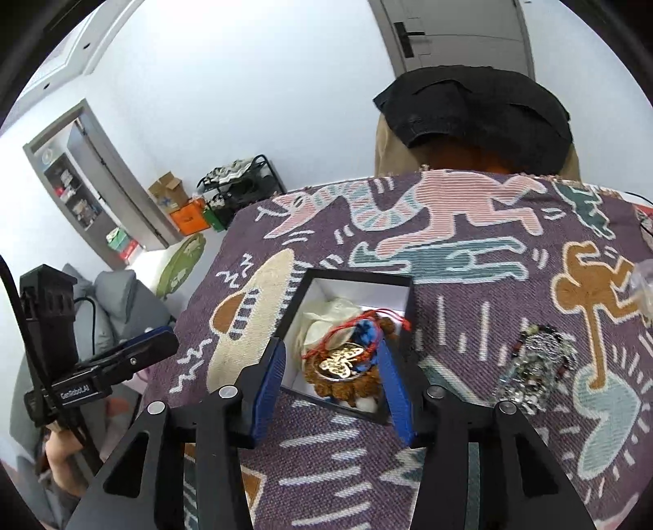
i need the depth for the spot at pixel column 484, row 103 0.365 m
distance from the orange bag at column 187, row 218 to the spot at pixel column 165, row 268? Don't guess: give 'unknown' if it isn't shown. 0.558 m
